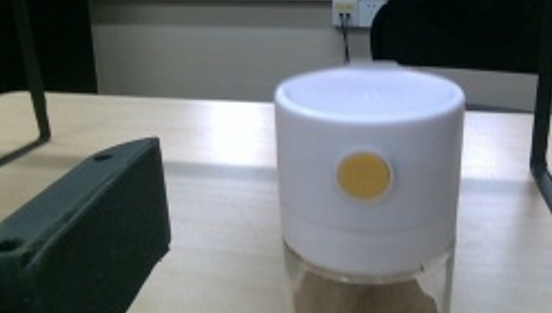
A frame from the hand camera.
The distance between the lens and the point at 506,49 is 83 centimetres.
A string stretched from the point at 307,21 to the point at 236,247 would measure 135 centimetres.
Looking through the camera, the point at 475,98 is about 142 centimetres away.
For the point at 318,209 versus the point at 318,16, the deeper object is the point at 318,16.
